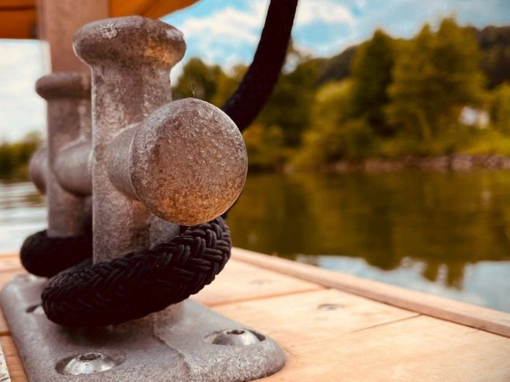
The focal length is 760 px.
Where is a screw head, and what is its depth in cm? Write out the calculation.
Location: (86, 364)
Endpoints: (56, 368), (115, 360)
Size in pixels = sqrt((115 - 56)^2 + (368 - 360)^2) = 60 px
True size: about 2.2 cm
Depth = focal length * true size / size in pixels = 760 * 2.2 / 60 = 27.9 cm
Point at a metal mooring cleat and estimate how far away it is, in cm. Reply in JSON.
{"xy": [131, 214], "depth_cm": 31.7}
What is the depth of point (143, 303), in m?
0.291
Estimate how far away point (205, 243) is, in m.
0.299
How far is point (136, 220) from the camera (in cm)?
31.8
